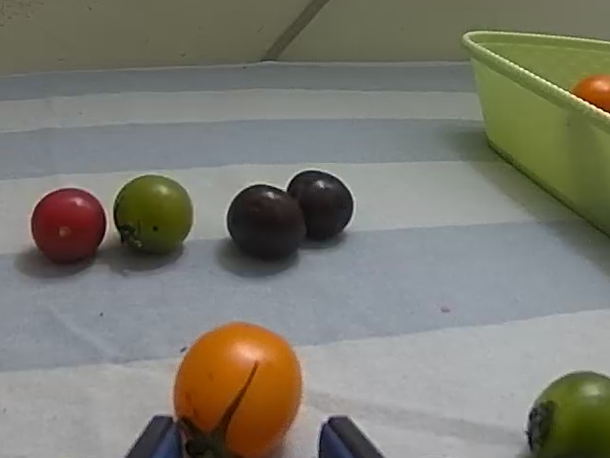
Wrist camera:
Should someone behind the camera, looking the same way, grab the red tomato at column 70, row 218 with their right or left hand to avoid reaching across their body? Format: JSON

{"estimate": "left"}

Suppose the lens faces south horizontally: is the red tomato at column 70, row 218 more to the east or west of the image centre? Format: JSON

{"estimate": "east"}

